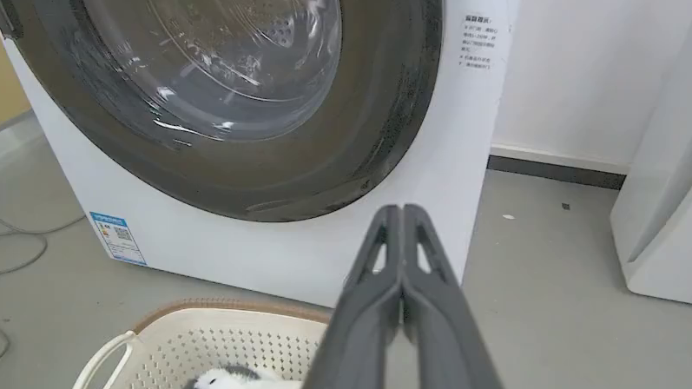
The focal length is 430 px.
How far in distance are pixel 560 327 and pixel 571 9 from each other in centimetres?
57.7

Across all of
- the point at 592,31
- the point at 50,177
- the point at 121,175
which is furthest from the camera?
the point at 50,177

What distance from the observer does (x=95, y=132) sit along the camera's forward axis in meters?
0.56

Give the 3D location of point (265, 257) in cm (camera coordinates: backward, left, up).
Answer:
(-65.4, 11.9, -9.3)

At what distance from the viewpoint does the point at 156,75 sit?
55.0 cm

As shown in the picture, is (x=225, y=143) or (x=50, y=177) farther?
(x=50, y=177)

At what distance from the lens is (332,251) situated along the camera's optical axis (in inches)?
23.60

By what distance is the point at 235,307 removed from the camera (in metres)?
0.56

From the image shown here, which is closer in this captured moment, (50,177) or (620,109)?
(620,109)

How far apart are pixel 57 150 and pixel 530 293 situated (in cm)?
78.4

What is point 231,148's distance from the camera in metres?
0.52

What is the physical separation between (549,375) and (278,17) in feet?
2.01

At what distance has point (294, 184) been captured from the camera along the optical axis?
498 millimetres

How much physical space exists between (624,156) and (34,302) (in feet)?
3.86

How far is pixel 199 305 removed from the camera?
55.9 centimetres

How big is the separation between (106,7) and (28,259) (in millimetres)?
584

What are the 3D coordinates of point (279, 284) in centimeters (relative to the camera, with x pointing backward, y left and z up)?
(-68.7, 10.3, -14.0)

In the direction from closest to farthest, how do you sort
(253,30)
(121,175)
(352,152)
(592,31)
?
1. (352,152)
2. (253,30)
3. (121,175)
4. (592,31)

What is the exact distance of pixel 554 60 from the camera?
2.668 ft

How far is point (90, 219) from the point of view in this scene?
2.422 feet

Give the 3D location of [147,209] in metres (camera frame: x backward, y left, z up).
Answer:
(-0.673, 0.296, -0.022)

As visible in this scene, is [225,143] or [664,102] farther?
[664,102]

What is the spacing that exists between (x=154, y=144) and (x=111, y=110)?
0.203 ft
